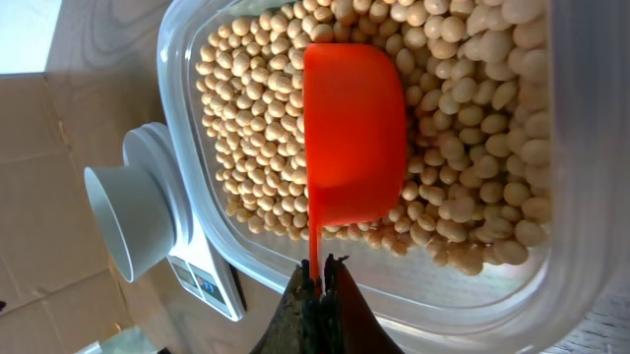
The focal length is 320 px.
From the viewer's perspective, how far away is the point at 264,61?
12.5 cm

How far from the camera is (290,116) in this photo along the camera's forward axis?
0.409 ft

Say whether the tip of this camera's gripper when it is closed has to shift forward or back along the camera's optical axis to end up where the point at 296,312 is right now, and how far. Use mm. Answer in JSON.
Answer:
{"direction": "back", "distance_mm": 24}

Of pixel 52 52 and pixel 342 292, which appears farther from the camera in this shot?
pixel 52 52

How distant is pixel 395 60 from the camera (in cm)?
9.6

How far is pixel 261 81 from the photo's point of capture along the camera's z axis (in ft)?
0.416

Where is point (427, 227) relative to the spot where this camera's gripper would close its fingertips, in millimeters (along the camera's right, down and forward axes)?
(37, -18, 8)

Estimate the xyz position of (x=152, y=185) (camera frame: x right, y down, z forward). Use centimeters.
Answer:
(-15.1, 1.0, 30.1)

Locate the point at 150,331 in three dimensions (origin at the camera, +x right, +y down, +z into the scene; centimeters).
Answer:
(-43.0, 41.7, 84.0)

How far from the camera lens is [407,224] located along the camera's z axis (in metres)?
0.110

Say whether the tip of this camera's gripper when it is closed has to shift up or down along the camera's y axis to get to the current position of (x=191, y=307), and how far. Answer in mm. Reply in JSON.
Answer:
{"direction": "down", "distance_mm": 170}

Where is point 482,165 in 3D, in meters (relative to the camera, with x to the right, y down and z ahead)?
(0.045, -0.003, 0.084)

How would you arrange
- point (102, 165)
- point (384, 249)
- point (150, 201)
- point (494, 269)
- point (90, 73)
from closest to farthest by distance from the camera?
point (494, 269), point (384, 249), point (150, 201), point (90, 73), point (102, 165)

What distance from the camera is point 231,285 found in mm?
328

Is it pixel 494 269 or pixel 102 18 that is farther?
pixel 102 18

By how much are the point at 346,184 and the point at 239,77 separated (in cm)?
7.3

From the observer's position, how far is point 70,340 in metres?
0.928

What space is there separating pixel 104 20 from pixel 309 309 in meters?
0.475

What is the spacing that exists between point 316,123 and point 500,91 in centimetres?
4.7

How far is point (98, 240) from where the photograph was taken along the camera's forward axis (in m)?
0.968

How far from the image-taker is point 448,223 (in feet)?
0.321

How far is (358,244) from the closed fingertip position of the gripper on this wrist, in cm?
3.5

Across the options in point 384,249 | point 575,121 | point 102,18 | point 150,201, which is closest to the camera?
point 575,121

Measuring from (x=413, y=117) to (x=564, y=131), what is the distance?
0.138 ft

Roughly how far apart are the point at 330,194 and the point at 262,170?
58mm

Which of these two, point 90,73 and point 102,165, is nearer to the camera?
point 90,73

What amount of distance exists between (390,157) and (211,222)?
0.101 m
